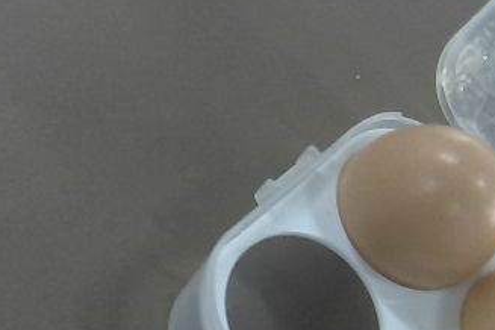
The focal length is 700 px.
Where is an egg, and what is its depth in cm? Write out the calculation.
Position in the image: (424, 196)
Edge pixels: (383, 137), (473, 271)
Apparent size = √((473 − 383)² + (271 − 137)²) = 161 px
Actual size ≈ 4.0 cm
Depth = focal length × actual size / apparent size = 700 × 4.0 / 161 = 17.4 cm
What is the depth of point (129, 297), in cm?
19.3
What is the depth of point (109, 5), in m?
0.24
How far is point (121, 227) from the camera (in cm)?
20.3
